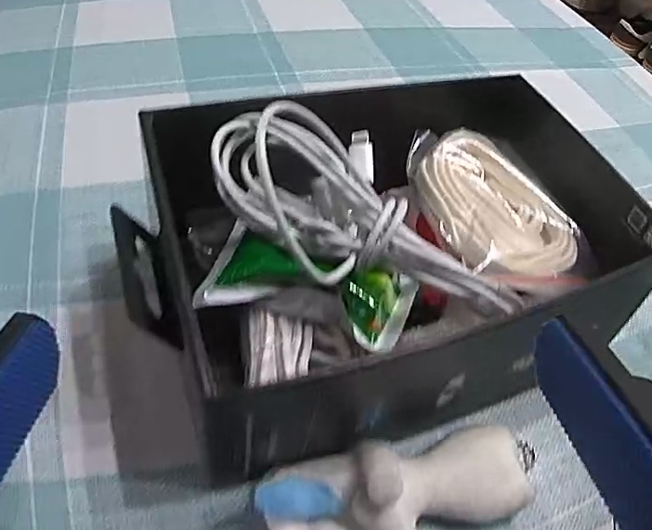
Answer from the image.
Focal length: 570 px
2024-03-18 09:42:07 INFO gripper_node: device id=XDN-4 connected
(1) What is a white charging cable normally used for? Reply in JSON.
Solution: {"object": "white charging cable", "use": "charging or connecting electronic devices"}
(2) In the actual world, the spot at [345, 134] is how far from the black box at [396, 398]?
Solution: 11.9 centimetres
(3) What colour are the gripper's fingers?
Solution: The gripper's fingers are blue.
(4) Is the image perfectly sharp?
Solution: No, the image is somewhat soft and grainy.
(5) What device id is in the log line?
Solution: The device id in the log line is XDN-4.
